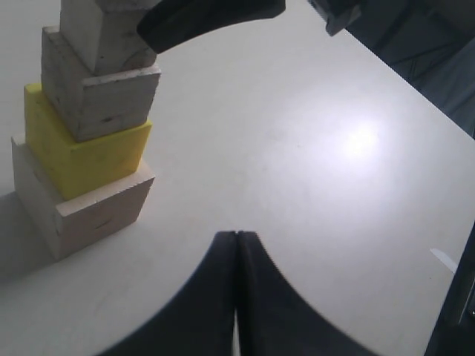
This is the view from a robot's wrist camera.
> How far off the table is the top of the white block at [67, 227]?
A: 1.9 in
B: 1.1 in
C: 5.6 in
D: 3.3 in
D
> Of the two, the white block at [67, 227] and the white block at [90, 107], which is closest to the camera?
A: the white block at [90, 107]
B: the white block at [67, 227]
A
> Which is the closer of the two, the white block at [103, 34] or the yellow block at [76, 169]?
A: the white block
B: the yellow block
A
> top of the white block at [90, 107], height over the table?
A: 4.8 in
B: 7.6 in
B
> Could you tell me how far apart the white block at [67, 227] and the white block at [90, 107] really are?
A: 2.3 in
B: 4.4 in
B
